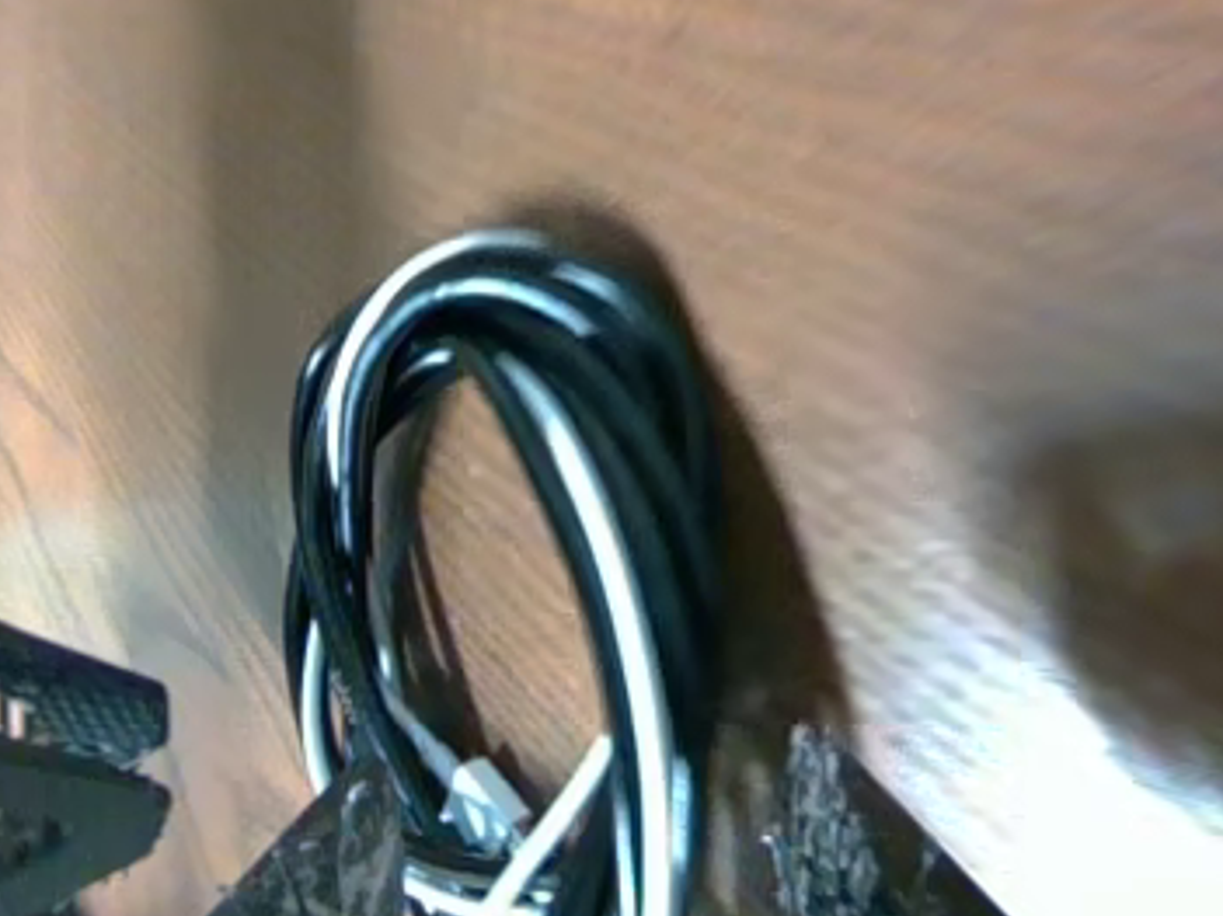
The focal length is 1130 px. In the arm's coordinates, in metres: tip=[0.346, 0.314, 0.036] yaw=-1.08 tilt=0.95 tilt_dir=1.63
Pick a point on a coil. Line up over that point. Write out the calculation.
Coil: pixel (646, 534)
Going straight down, the gripper lands at: (873, 765)
Error right in the picture ≈ -0.024 m
Error up in the picture ≈ 0.023 m
Picture right, in the arm's axes = (cos(yaw), sin(yaw)) = (cos(-1.08), sin(-1.08)) = (0.471, -0.882)
Picture up, in the arm's axes = (-sin(yaw), cos(yaw)) = (0.882, 0.471)
Move = error right × picture right + error up × picture up = -0.024 × (0.471, -0.882) + 0.023 × (0.882, 0.471) = (0.009, 0.032) m
New position = tip + move = (0.346, 0.314) + (0.009, 0.032) = (0.355, 0.346) m
Distance to move = √(0.009² + 0.032²) = 0.033 m
Lined up before moving (within 0.02 m)? 0.033 ≥ 0.02, so no
